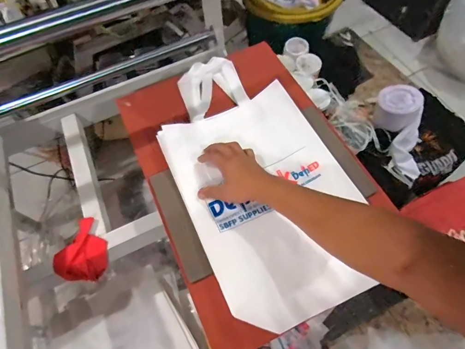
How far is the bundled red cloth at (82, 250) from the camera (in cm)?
68.2
